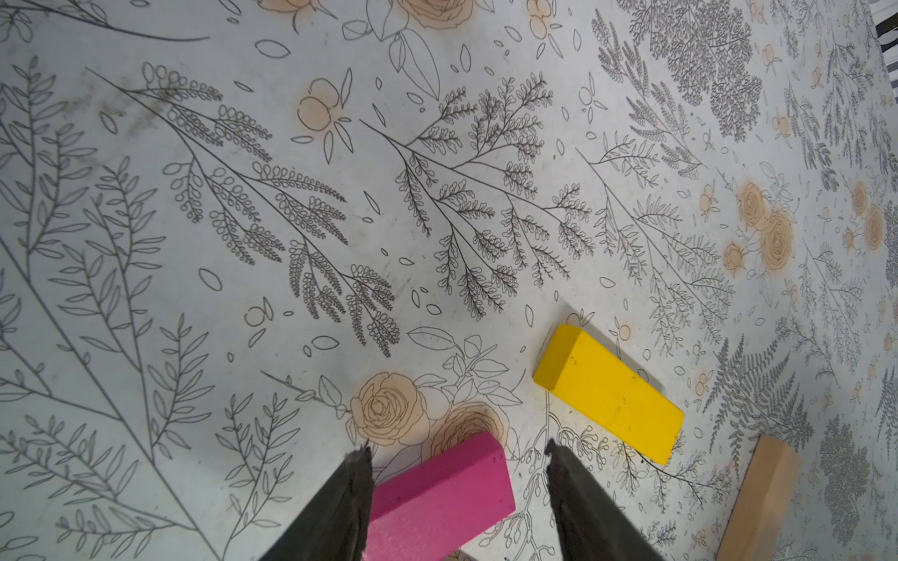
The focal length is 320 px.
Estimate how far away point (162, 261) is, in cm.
9.4
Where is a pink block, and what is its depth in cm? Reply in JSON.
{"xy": [450, 497], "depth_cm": 11.9}
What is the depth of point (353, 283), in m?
0.115
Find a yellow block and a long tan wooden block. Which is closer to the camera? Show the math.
Yellow block: at (581, 372), depth: about 14.0 cm
Long tan wooden block: at (765, 493), depth: about 21.0 cm
Compare the depths: 14.0 < 21.0
Closer: yellow block
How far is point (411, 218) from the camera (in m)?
0.123
